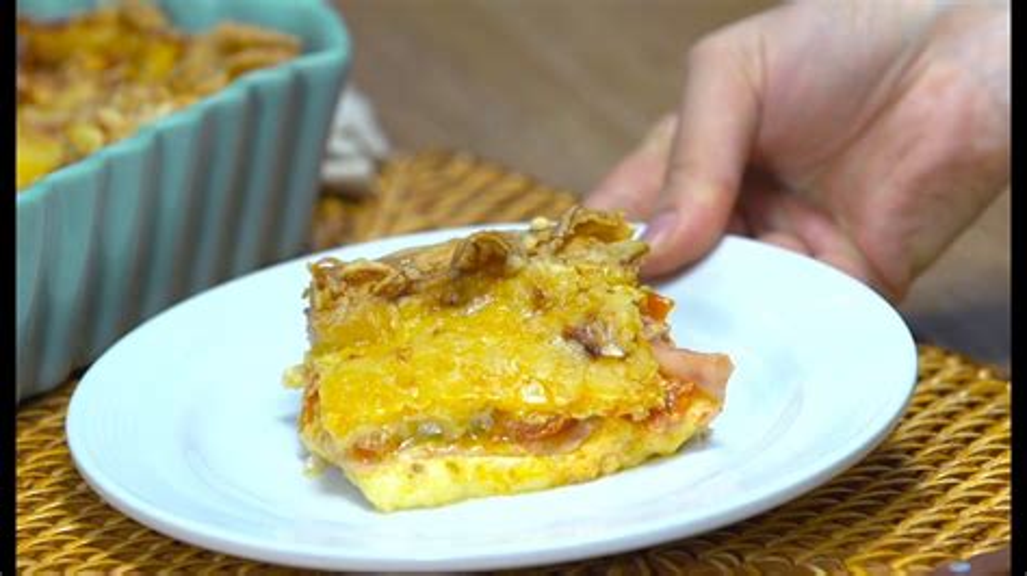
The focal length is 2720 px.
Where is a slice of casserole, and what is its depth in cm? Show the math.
Pixel: (499, 364)
Edges: (291, 382), (724, 356)
Apparent size = √((724 − 291)² + (382 − 356)²) = 434 px
Real size ≈ 9.5 cm
Distance = focal length × real size / apparent size = 2720 × 9.5 / 434 = 59.5 cm
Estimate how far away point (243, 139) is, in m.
0.769
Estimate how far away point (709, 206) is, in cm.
70.8
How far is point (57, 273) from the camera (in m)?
0.700
